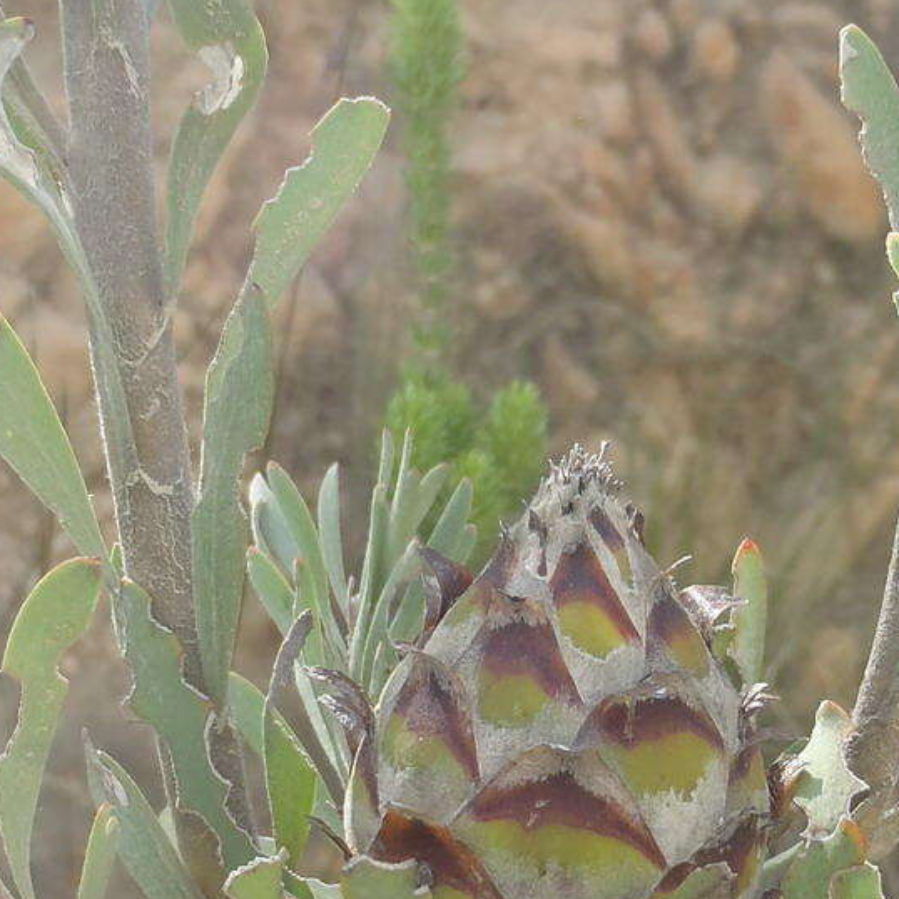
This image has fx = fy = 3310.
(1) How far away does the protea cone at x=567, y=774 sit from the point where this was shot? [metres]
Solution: 0.227 metres.
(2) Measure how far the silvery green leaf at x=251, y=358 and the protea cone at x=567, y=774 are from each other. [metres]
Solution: 0.040 metres.
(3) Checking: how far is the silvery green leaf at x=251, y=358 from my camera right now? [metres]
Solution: 0.241 metres.
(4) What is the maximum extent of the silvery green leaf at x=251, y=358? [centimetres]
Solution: 4.2 centimetres.
